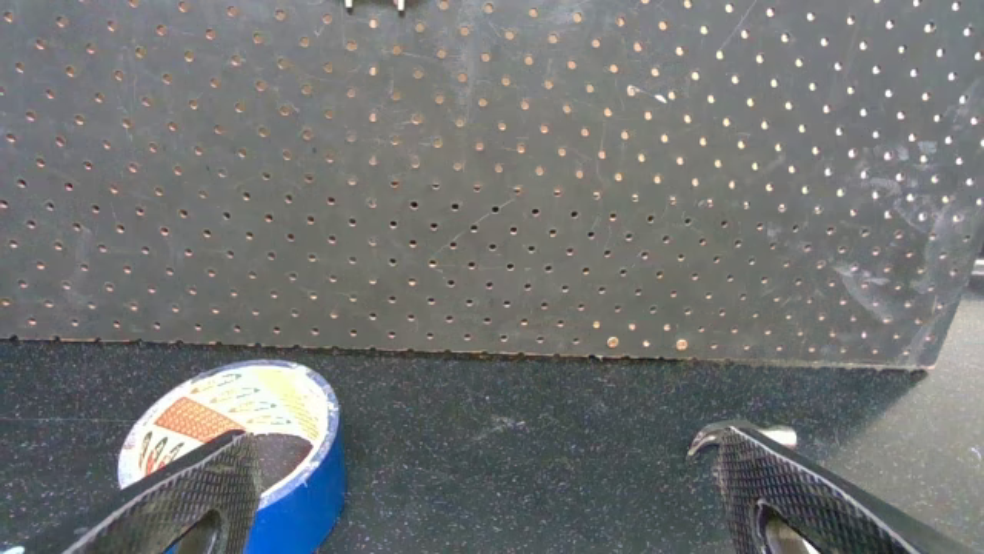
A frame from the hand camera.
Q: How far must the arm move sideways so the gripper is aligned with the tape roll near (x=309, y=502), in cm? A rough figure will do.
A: Lining my fingers up with the tape roll near (x=309, y=502) takes a sideways move of 8 cm left.
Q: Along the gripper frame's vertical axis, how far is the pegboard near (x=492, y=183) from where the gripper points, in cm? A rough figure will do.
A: The gripper's vertical error to the pegboard near (x=492, y=183), expressed in its own frame, is 2 cm down.
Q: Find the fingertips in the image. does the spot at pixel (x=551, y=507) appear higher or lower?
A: In the image, the spot at pixel (x=551, y=507) appears lower than the fingertips.
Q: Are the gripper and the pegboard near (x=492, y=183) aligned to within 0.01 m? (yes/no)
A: No.
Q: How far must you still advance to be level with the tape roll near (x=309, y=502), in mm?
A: To be level with the tape roll near (x=309, y=502), the gripper must still advance 69 mm.
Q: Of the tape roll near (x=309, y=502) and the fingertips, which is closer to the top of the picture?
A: The fingertips are closer to the top edge than the tape roll near (x=309, y=502).
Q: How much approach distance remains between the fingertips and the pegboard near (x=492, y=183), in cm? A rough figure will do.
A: The fingertips would draw even with the pegboard near (x=492, y=183) after a forward move of 23 cm.
